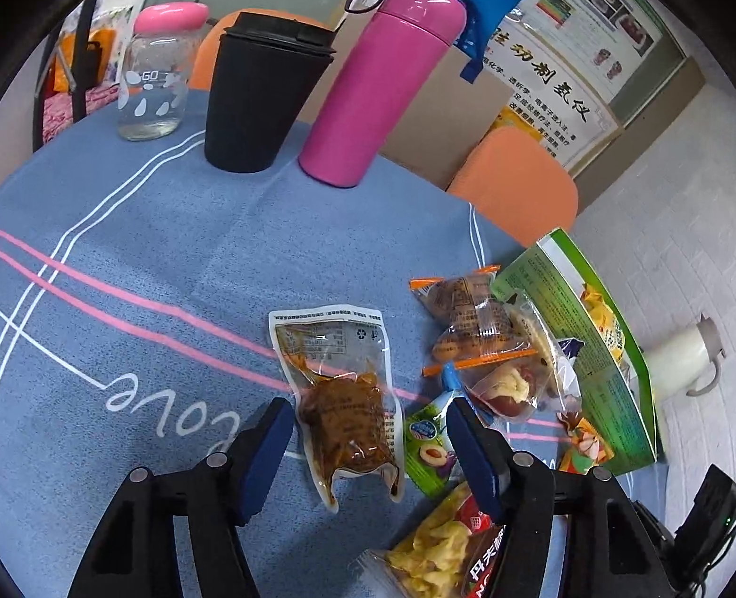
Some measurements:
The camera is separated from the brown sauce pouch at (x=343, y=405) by 11 cm.
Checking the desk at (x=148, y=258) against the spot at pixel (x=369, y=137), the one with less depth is the desk at (x=148, y=258).
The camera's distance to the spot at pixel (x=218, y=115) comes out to 16 cm.
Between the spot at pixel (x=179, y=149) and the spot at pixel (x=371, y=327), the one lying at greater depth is the spot at pixel (x=179, y=149).
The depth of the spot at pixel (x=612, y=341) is 21 cm.
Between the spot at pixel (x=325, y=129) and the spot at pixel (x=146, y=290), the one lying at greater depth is the spot at pixel (x=325, y=129).
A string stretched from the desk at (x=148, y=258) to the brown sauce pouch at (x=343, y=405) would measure 13 cm.
